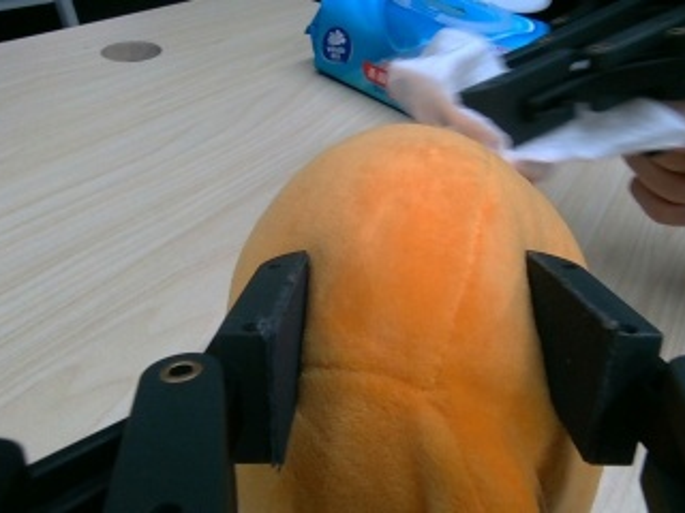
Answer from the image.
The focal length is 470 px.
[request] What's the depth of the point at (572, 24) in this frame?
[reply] It's about 16.1cm away.
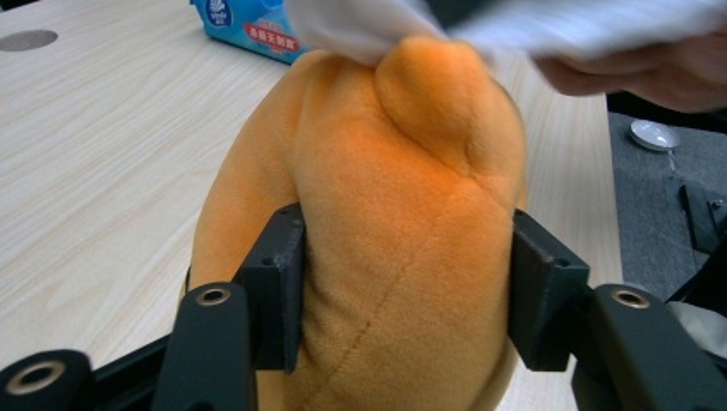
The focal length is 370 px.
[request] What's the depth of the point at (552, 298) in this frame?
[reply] It's about 7.0cm away.
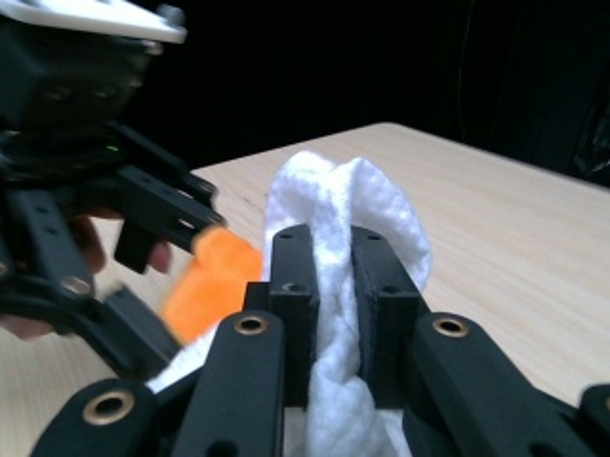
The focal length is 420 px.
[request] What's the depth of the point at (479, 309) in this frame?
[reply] It's about 30.6cm away.
